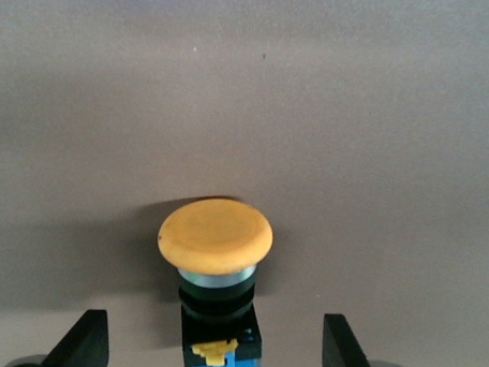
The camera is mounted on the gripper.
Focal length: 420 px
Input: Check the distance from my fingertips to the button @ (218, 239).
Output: 0.051 m
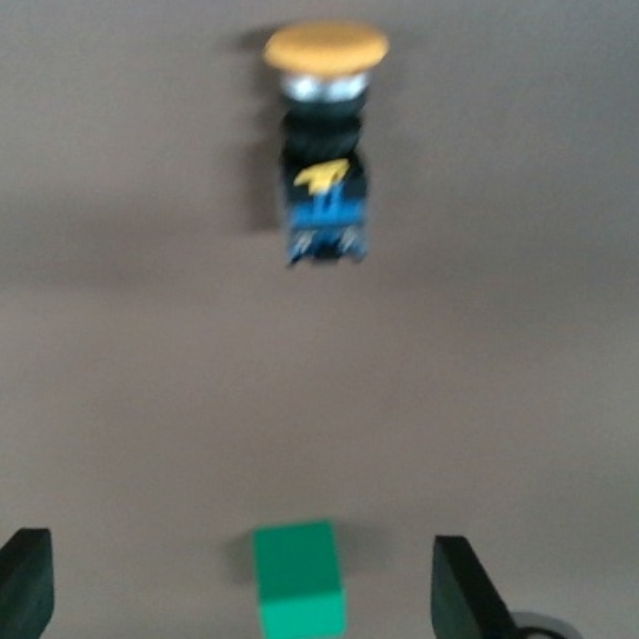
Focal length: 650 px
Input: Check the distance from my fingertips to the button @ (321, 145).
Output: 0.136 m
